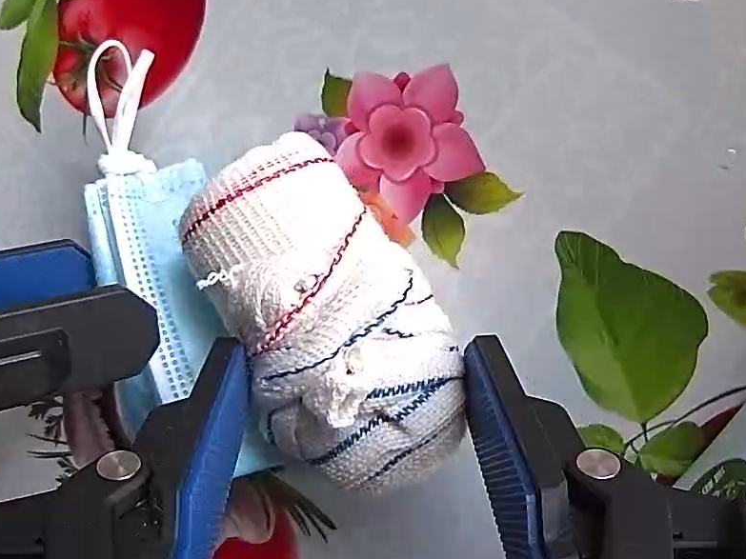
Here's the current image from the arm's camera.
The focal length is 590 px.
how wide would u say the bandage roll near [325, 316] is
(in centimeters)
It's about 3.9 cm across.
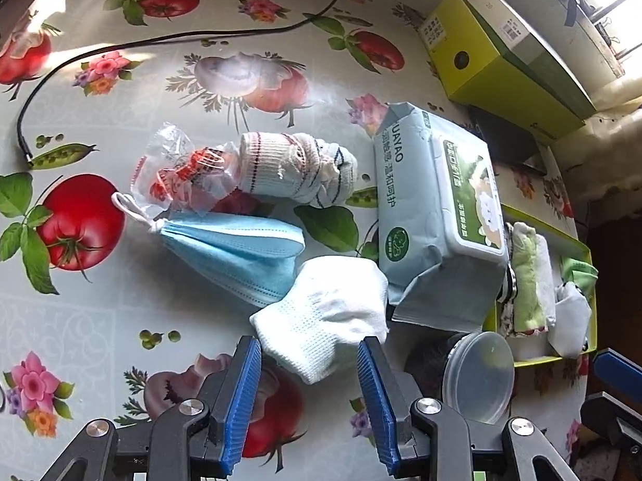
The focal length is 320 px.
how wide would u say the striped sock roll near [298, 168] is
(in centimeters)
It's about 4.5 cm across.
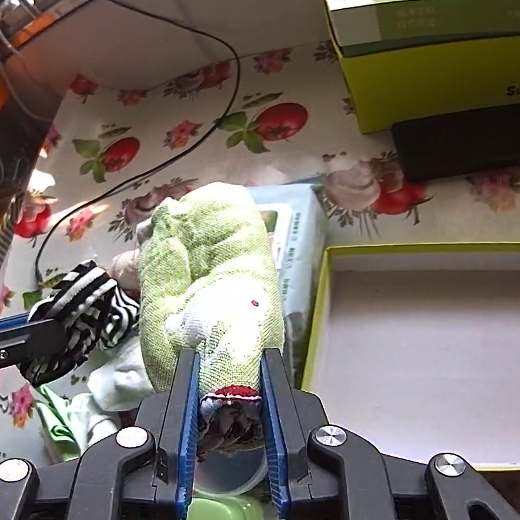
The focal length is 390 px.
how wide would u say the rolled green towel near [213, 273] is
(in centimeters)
It's about 5.1 cm across.
